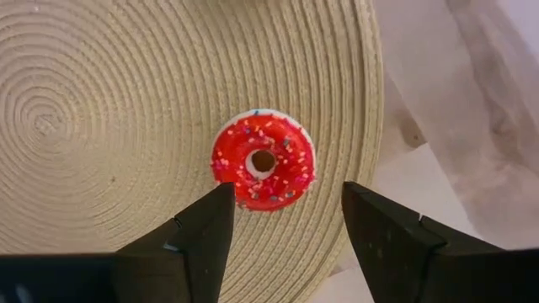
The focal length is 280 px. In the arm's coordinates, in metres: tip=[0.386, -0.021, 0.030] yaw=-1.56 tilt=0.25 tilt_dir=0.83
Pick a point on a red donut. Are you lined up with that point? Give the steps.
Red donut: at (264, 162)
Spot straight below the gripper: (297, 186)
Error right in the picture ≈ -0.016 m
Error up in the picture ≈ 0.009 m
Picture right, in the arm's axes = (cos(yaw), sin(yaw)) = (cos(-1.56), sin(-1.56)) = (0.011, -1.000)
Picture up, in the arm's axes = (-sin(yaw), cos(yaw)) = (1.000, 0.011)
Move = error right · picture right + error up · picture up = -0.016 · (0.011, -1.000) + 0.009 · (1.000, 0.011) = (0.009, 0.016) m
New position = tip + move = (0.386, -0.021) + (0.009, 0.016) = (0.395, -0.005) m
Length of the move = √(0.009² + 0.016²) = 0.018 m
Lined up (within 0.02 m)? 0.018 < 0.02, so yes
